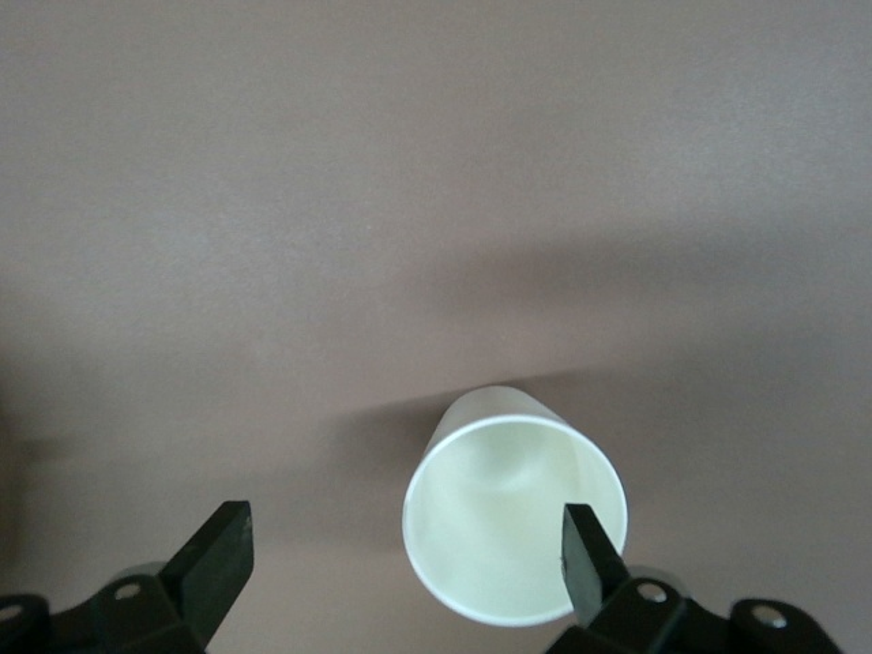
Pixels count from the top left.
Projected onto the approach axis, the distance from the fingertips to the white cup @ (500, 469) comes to 94 millimeters.
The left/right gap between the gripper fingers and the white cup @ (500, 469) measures 40 millimeters right.
